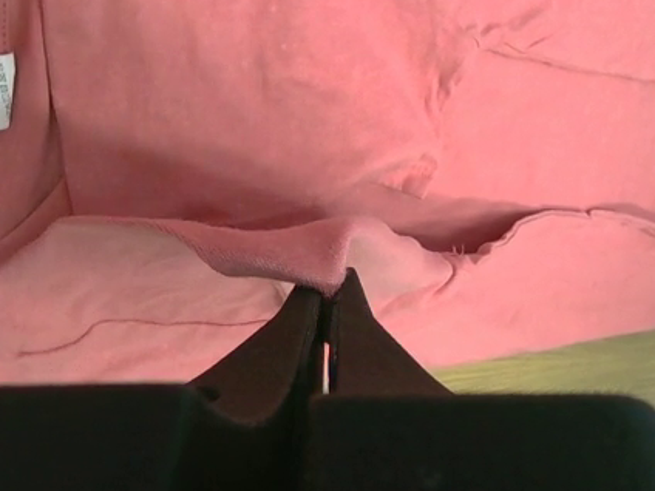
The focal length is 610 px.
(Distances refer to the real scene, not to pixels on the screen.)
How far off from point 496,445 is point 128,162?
0.236 metres

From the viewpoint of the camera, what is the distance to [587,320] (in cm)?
48.4

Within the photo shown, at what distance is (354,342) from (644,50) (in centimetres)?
40.8

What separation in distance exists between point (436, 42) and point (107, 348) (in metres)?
0.215

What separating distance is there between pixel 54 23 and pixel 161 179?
0.072 meters

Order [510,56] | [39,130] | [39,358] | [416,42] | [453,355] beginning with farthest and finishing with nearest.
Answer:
[453,355], [510,56], [416,42], [39,358], [39,130]

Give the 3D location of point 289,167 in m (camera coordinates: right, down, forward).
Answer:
(-0.018, -0.037, 0.284)

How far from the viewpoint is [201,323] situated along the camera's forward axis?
0.970 ft

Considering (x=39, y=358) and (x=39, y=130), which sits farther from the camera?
(x=39, y=358)

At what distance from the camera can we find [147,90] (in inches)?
9.36

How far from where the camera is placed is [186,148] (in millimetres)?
256

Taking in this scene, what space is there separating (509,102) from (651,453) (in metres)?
0.349

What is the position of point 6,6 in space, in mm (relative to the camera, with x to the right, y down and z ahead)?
(-109, -81, 204)

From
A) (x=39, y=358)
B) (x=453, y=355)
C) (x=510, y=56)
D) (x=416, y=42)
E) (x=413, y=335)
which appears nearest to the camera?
(x=39, y=358)

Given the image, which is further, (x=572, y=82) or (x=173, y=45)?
(x=572, y=82)

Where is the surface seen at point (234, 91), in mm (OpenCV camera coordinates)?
(-40, -66, 257)

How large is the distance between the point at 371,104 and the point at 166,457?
27.1cm

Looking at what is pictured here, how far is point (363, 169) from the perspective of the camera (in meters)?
0.303

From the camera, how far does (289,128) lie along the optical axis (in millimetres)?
275

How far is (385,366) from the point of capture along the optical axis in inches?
3.43

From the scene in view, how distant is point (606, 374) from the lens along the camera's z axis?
1.794ft

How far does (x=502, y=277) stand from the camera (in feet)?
1.325

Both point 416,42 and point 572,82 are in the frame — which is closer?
point 416,42
